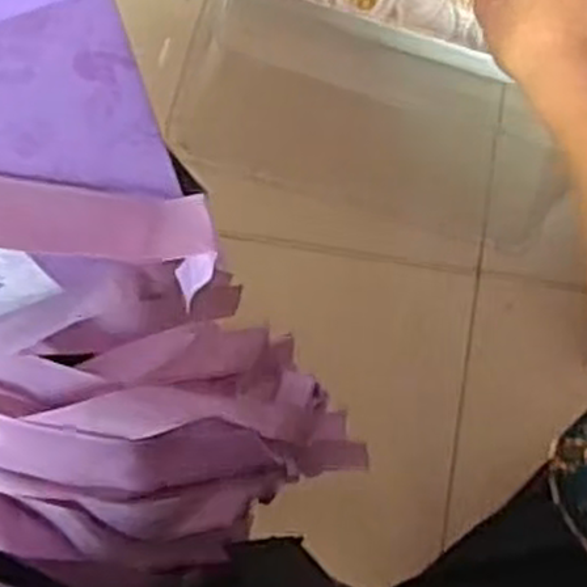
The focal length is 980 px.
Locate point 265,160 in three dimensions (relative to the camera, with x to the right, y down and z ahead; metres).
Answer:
(-0.021, -0.097, 0.715)

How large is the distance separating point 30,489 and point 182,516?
0.065 meters

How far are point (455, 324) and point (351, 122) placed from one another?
164mm

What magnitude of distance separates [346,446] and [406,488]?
0.574 feet

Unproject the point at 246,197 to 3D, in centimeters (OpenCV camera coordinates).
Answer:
(-3.4, -7.0, 71.3)

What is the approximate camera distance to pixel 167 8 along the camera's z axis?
0.697 m

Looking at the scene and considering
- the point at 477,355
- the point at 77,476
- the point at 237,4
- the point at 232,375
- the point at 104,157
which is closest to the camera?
the point at 104,157

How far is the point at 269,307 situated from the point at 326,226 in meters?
0.073

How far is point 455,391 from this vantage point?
0.703 metres

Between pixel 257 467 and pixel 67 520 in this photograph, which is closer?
pixel 67 520

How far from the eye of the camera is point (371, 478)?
27.48 inches

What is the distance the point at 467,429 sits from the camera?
699 millimetres

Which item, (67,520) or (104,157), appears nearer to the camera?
(104,157)

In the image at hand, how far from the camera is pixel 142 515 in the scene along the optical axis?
0.344 meters

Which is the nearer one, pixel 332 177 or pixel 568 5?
pixel 568 5

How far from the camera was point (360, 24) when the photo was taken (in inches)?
20.56

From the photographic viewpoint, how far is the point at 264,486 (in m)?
0.429

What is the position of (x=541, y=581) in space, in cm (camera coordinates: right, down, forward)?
(9.2, 10.6, 36.5)

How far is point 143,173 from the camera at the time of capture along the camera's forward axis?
24.0 cm

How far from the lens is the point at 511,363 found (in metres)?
0.699

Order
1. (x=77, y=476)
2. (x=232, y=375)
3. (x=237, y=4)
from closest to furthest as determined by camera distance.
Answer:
(x=77, y=476) < (x=232, y=375) < (x=237, y=4)

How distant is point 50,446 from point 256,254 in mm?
408
